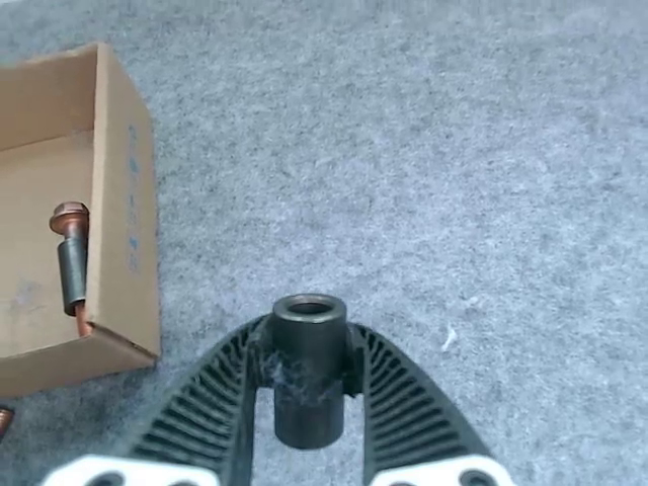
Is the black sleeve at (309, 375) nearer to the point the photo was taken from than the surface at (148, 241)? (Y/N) Y.
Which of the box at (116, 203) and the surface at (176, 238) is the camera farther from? The surface at (176, 238) is further.
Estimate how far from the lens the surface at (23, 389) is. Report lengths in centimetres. Depth: 19.7 centimetres.
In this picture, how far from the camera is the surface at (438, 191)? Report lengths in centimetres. Looks like 23.1 centimetres.
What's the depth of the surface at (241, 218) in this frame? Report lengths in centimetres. That's 23.6 centimetres.
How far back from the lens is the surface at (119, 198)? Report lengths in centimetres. About 20.0 centimetres.
